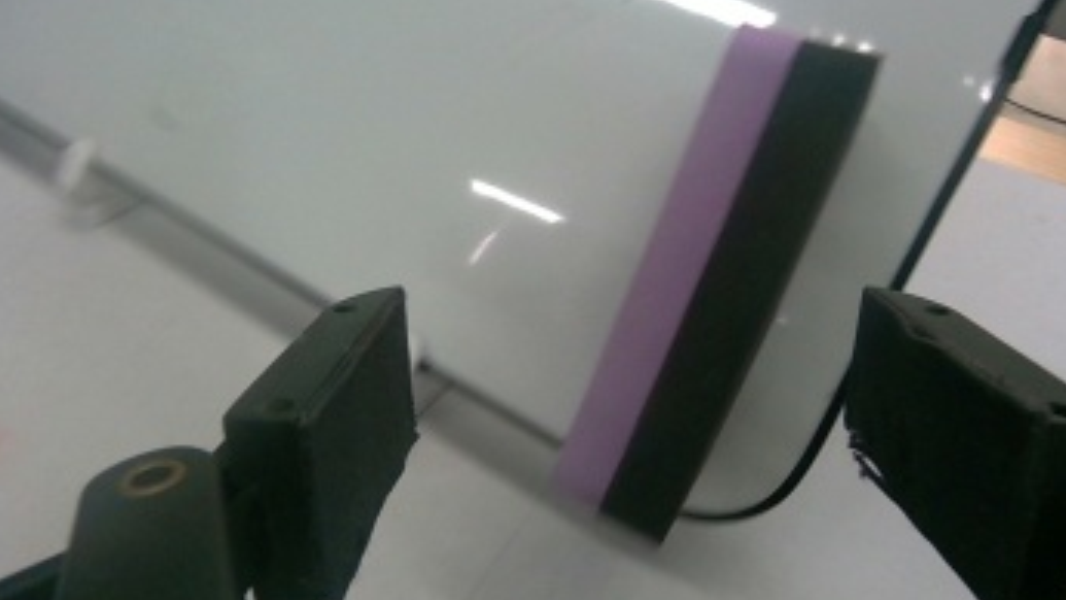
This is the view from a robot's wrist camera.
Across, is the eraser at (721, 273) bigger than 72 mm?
no
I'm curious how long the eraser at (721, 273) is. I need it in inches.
4.2 in
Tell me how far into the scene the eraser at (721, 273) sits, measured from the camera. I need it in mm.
137 mm
